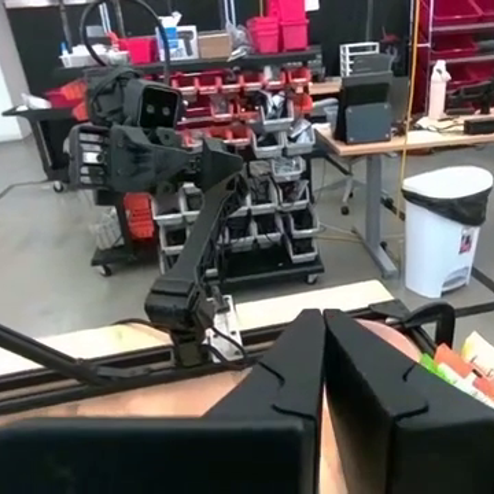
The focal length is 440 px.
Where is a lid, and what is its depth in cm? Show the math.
Pixel: (453, 183)
Opposite edges: (404, 182), (493, 182)
Size in pixels = 493 - 404 = 89 px
True size ≈ 42.3 cm
Distance from the camera = focal length * true size / size in pixels = 440 * 42.3 / 89 = 209.1 cm
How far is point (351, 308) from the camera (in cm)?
82.6
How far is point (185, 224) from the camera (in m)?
2.277
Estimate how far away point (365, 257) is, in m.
2.716
